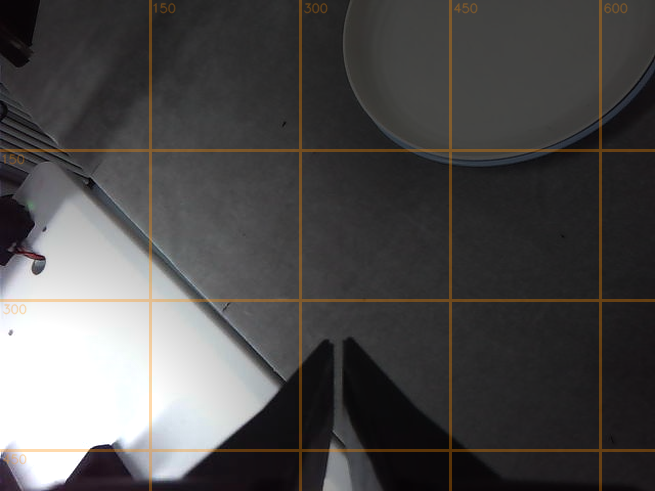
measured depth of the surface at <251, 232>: 36.9 centimetres.
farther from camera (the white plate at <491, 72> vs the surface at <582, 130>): The white plate at <491, 72>.
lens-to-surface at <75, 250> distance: 42.7 centimetres.
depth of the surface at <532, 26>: 31.6 centimetres.
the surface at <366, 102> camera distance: 32.6 centimetres.
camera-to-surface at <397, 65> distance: 35.0 centimetres.
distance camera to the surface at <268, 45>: 41.3 centimetres.
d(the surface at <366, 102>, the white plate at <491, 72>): 8.9 centimetres.
